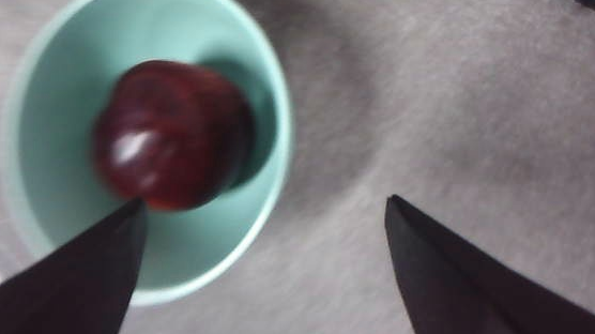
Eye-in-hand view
> From the wrist cam's point of view, where is the bowl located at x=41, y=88 relative to the gripper's aim, horizontally and vertically?
Options: left by 3.8 inches, up by 0.0 inches | right by 3.8 inches, up by 0.0 inches
left by 3.8 inches, up by 0.0 inches
> Check whether the plum lies right of the TCP.
Options: Yes | No
No
> How far forward, along the gripper's axis, is the plum from the tips of the jaws?
Options: 2.1 inches | 0.6 inches | 3.8 inches | 1.2 inches
2.1 inches
> if the hand moves 2 inches straight ahead, does it still fall short of the bowl
Options: Yes | No
Yes
